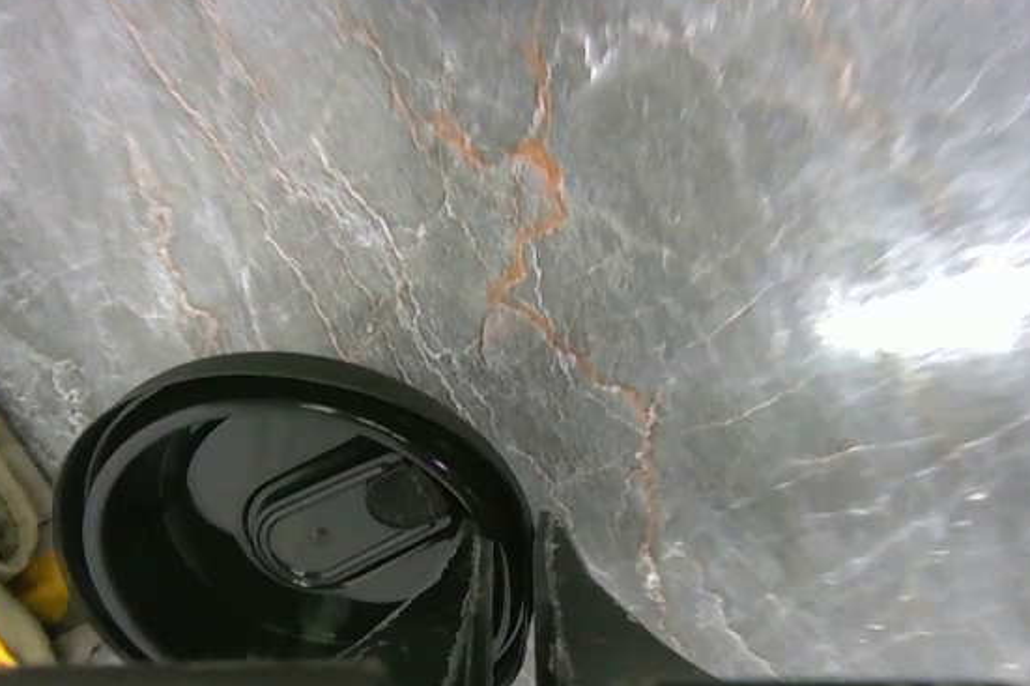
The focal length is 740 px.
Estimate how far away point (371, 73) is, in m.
0.134
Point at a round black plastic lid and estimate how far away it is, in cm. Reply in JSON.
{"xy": [260, 503], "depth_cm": 14.6}
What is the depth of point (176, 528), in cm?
14.7
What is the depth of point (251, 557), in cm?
15.3
